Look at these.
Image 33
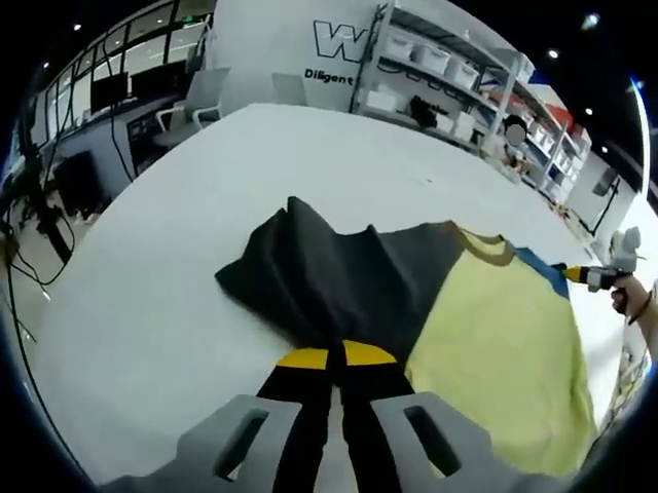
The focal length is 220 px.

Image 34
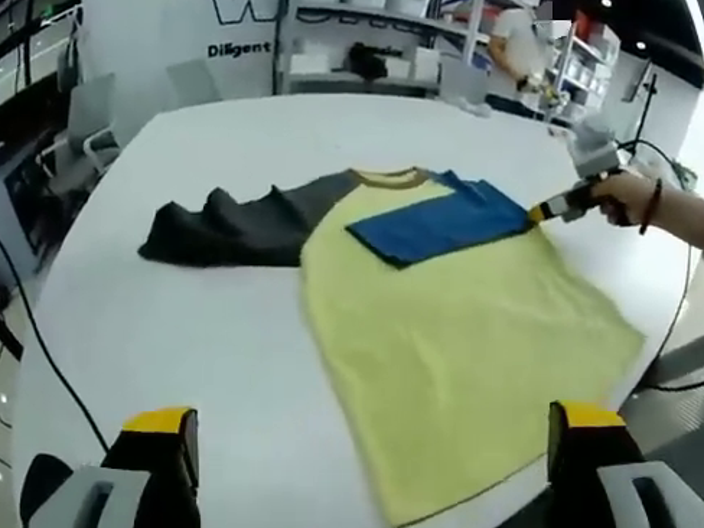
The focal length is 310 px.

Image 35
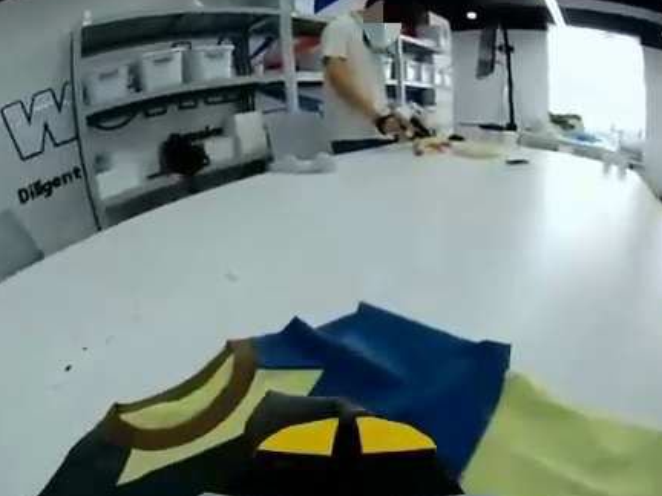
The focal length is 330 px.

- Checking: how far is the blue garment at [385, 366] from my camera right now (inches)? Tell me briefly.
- The blue garment at [385, 366] sits about 8 inches away.
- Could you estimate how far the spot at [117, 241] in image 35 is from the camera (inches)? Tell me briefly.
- Looks like 24 inches.
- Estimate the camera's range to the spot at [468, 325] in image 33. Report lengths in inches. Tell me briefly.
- It's roughly 6 inches from the lens.
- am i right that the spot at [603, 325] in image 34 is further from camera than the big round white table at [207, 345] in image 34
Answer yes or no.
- Yes.
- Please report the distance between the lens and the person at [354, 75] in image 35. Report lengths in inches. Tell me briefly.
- The camera is 52 inches from the person at [354, 75] in image 35.
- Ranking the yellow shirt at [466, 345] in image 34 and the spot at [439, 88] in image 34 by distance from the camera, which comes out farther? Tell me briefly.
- My answer is the spot at [439, 88] in image 34.
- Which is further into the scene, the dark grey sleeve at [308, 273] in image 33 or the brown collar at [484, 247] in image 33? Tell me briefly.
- The brown collar is farther.
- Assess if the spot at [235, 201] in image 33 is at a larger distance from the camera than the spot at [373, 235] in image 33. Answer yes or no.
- Yes.
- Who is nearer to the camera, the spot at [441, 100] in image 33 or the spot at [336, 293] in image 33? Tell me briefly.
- Looks like the spot at [336, 293] in image 33.
